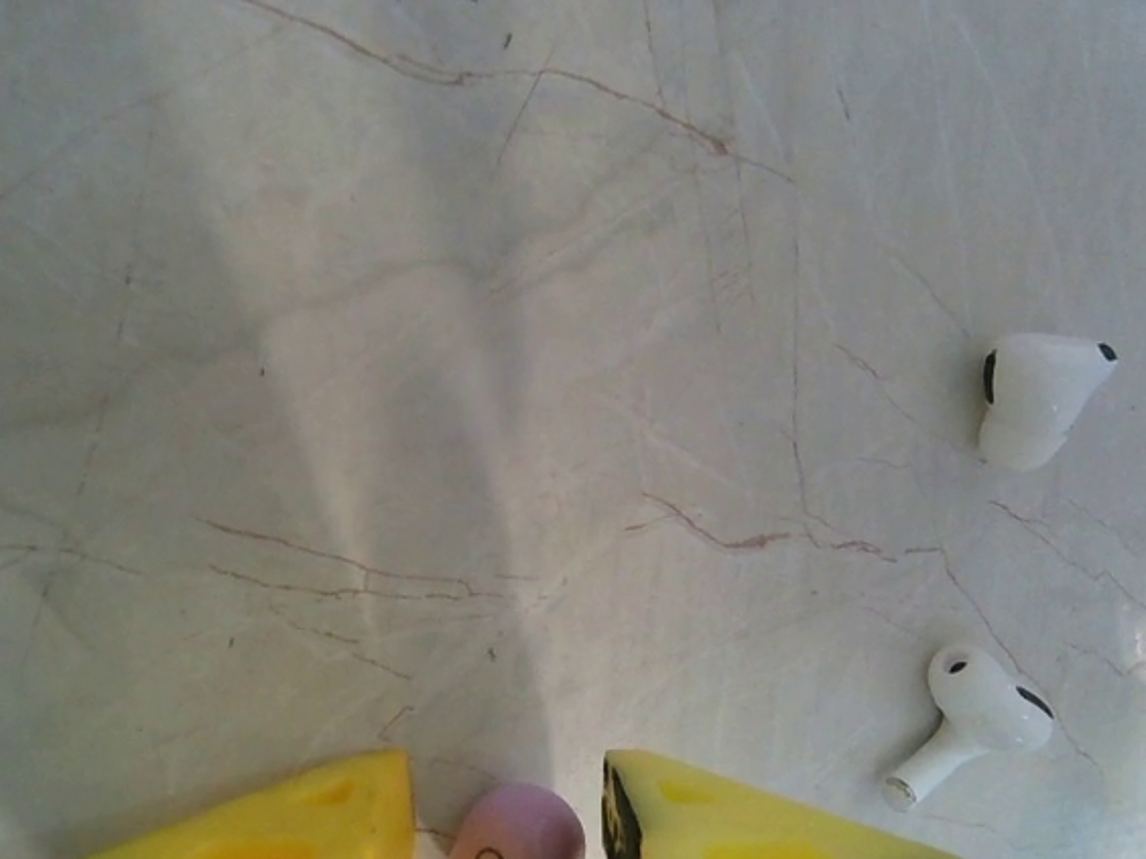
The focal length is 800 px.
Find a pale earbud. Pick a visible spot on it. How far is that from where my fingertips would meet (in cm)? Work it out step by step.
Where the fingertips would meet: pixel (507, 791), depth ≈ 9.3 cm
Pale earbud: pixel (1039, 376), depth ≈ 12.4 cm
Ahead = object depth − fingertip depth = 12.4 − 9.3 = 3.1 cm
Right of the fingertips ≈ 8.4 cm
Down from the fingertips ≈ -5.3 cm
Distance = √(ahead² + right² + down²) = √(3.1² + 8.4² + (-5.3)²) = 10.4 cm
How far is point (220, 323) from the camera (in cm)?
7.4
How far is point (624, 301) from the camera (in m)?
0.096
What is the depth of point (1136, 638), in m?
0.183
